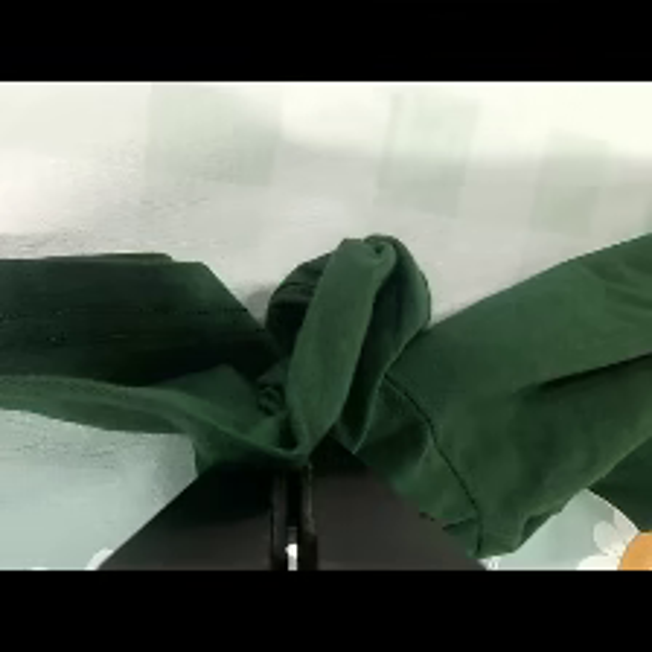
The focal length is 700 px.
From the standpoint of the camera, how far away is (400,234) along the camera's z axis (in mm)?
239

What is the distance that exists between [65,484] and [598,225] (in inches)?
9.16

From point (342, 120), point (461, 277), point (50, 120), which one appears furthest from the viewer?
point (461, 277)

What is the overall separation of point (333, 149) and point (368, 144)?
0.044 feet

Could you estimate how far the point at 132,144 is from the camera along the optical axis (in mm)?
182

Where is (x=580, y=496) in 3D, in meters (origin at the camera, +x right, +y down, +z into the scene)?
(0.137, 0.079, 0.347)

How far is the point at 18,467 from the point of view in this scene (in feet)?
0.62

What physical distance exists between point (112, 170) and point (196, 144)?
0.081 feet

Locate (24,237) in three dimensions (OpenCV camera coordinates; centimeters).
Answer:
(-7.0, -2.5, 17.5)

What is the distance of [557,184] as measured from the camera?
10.80 inches

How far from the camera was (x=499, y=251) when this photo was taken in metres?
0.27

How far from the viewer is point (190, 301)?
0.19 meters

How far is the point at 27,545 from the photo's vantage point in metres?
0.20

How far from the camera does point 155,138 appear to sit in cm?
18.5

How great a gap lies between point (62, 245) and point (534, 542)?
10.31 inches

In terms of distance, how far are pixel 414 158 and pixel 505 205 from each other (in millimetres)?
49

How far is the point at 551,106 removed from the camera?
26.1cm

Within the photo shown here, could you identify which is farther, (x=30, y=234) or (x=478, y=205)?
(x=478, y=205)

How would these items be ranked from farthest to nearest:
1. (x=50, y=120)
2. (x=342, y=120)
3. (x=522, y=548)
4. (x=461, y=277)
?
(x=522, y=548) > (x=461, y=277) > (x=342, y=120) > (x=50, y=120)

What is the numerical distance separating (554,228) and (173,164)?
16.4cm

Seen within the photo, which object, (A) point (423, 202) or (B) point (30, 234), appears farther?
(A) point (423, 202)

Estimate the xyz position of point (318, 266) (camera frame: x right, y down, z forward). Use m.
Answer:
(0.005, -0.022, 0.217)

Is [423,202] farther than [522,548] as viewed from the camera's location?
No
